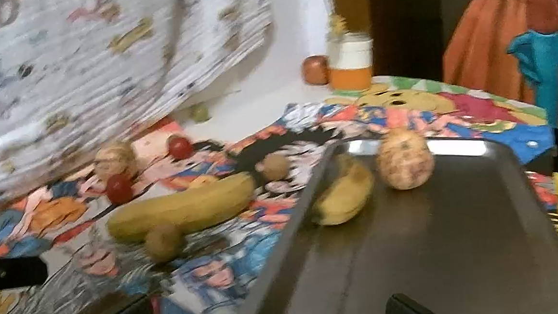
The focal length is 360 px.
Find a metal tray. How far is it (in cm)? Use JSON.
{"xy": [470, 244], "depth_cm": 22.8}
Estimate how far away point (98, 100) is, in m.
0.390
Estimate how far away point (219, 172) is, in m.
0.383
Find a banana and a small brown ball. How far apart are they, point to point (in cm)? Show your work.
Banana: pixel (196, 209), depth: about 27.3 cm
Small brown ball: pixel (164, 242), depth: about 25.0 cm
Gap in the image plane: about 3.0 cm
Depth gap = 27.3 - 25.0 = 2.3 cm
Total distance = sqrt(gap in the image plane^2 + depth gap^2) = sqrt(3.0^2 + 2.3^2) = 3.8 cm
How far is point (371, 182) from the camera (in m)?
0.295
